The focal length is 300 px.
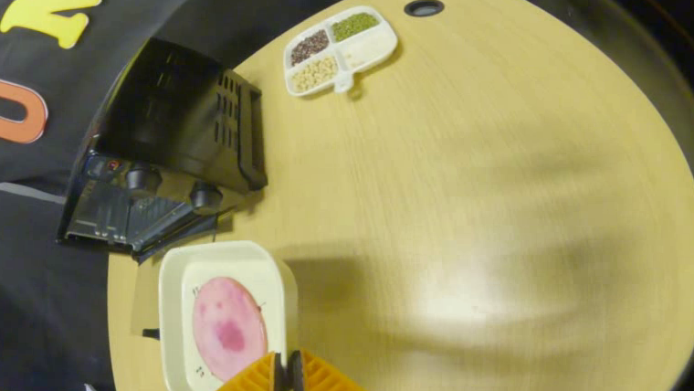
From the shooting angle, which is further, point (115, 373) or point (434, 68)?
point (115, 373)

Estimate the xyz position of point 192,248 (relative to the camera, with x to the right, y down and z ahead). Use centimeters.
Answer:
(-10.9, 4.0, 18.4)

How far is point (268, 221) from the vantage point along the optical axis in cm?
32.1

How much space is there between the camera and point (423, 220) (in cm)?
23.5

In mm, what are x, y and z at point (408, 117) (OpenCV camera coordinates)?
(62, -86, 276)

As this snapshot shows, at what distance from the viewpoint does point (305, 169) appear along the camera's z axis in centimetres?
32.0

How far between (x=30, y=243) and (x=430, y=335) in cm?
123.9

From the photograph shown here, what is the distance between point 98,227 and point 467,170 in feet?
1.821

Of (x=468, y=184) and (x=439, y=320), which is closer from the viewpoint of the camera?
(x=439, y=320)

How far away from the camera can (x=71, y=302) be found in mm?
738

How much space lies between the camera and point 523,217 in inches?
7.70

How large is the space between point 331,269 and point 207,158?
0.179 metres

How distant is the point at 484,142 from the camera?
23.0 cm

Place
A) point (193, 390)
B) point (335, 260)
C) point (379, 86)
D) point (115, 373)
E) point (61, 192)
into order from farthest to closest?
point (61, 192)
point (115, 373)
point (379, 86)
point (335, 260)
point (193, 390)

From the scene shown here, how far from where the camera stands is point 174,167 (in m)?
0.240

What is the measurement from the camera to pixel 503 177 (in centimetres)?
21.3

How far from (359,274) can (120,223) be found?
1.502 ft

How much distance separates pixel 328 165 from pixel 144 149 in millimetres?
181

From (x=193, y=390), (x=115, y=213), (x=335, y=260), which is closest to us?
(x=193, y=390)

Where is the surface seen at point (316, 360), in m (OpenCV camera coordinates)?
(-0.011, 0.087, 0.119)

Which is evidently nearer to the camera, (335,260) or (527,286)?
(527,286)

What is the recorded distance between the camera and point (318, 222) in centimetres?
28.7

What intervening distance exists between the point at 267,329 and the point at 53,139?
88.2 cm
